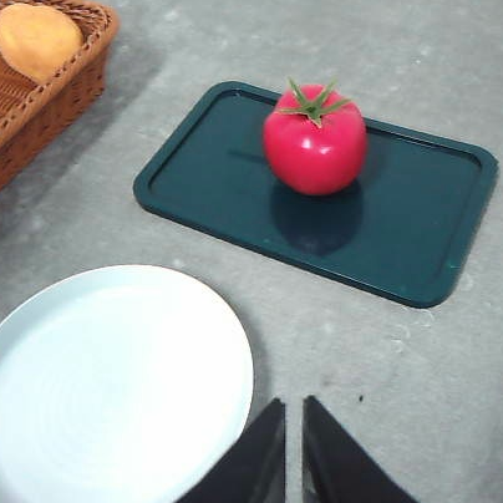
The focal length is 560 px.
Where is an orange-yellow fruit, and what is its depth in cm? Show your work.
Location: (36, 41)
Edges: (7, 63), (59, 11)
Size in the image = √((59 − 7)² + (63 − 11)²) = 74 px
Real size ≈ 6.4 cm
Depth = focal length × real size ÷ size in the image = 560 × 6.4 ÷ 74 = 48.4 cm
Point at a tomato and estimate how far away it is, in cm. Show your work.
Location: (315, 140)
Edges: (314, 85), (314, 194)
Size in the image = 194 − 85 = 109 px
Real size ≈ 8.2 cm
Depth = focal length × real size ÷ size in the image = 560 × 8.2 ÷ 109 = 42.1 cm
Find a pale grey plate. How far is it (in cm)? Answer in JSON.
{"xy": [103, 400], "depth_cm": 36.2}
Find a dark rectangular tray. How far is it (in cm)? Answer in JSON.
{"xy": [418, 223], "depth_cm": 42.8}
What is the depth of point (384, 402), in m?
0.356
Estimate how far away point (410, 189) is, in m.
0.447
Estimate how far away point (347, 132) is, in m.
0.402
